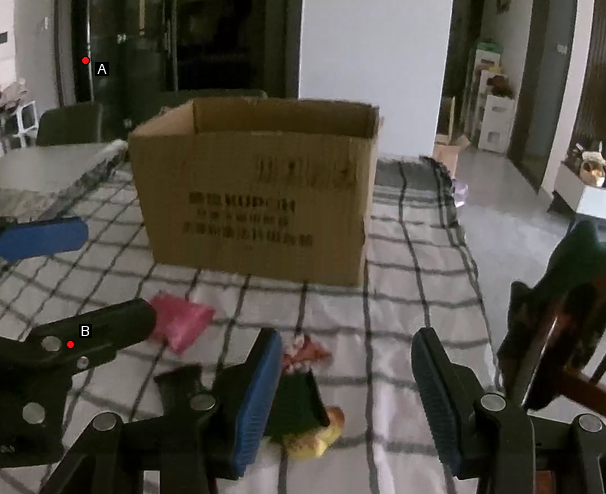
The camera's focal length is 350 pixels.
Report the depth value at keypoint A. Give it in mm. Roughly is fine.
1550
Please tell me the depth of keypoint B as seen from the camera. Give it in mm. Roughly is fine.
93
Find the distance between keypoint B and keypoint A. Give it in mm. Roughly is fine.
2229
